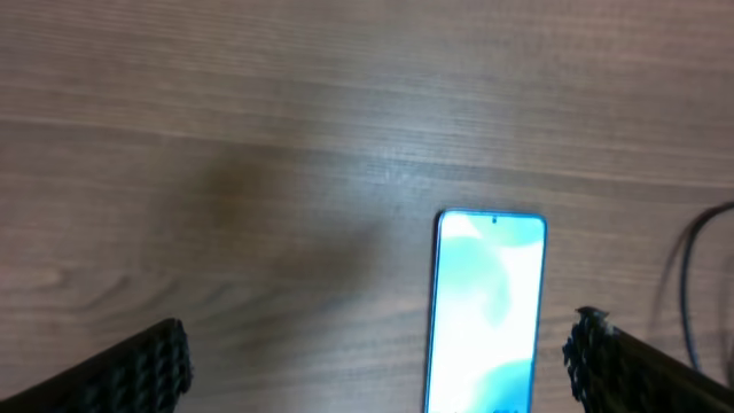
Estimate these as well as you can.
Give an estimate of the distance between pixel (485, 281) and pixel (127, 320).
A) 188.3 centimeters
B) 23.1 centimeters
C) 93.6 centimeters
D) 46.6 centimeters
B
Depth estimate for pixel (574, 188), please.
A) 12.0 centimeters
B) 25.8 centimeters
B
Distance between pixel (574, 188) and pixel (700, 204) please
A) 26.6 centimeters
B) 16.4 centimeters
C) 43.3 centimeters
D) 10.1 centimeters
D
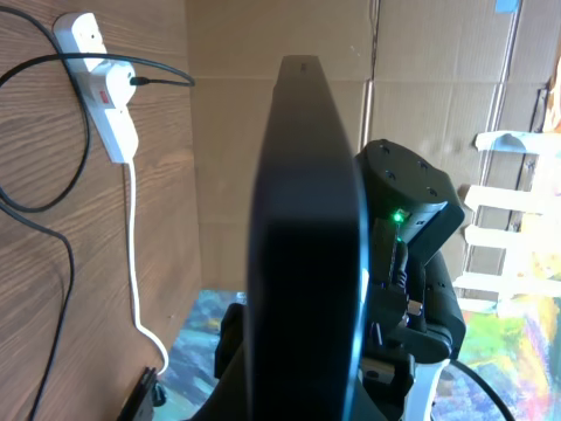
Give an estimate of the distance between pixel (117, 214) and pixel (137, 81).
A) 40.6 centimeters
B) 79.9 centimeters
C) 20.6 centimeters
C
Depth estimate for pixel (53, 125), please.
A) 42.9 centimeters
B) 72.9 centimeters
A
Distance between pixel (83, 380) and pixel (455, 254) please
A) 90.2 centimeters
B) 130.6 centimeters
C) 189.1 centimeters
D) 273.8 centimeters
A
